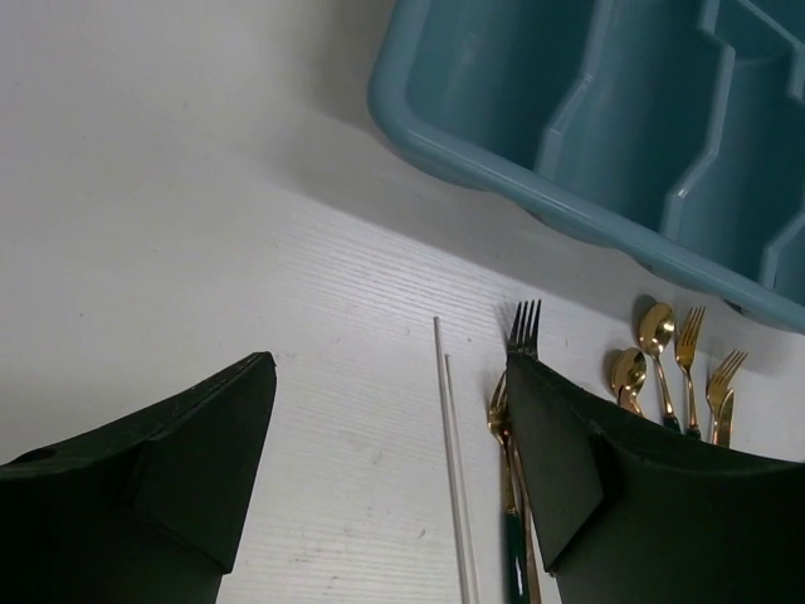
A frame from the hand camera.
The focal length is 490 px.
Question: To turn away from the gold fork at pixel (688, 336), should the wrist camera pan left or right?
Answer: left

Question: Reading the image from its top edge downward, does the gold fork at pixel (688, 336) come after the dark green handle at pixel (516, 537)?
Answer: no

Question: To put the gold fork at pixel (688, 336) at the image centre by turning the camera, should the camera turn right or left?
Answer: right

